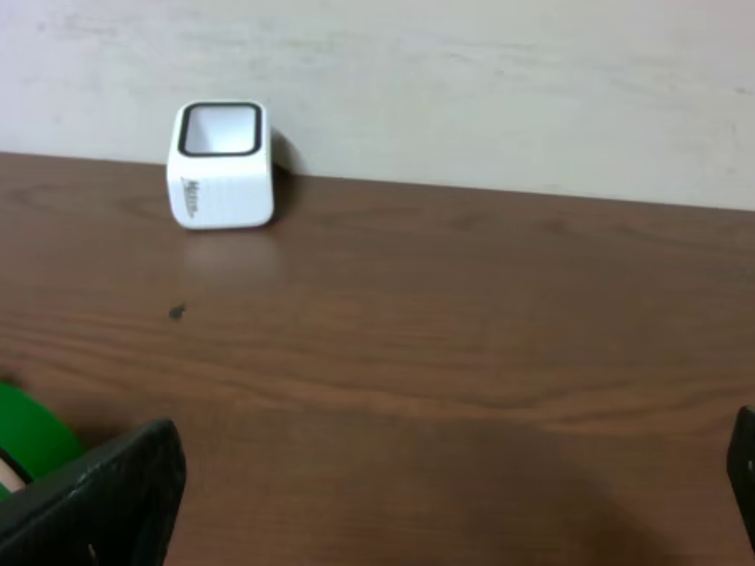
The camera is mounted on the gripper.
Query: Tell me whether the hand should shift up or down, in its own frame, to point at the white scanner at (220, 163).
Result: Down
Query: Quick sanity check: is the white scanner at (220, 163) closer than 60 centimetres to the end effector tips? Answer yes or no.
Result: Yes
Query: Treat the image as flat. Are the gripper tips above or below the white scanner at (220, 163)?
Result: Below
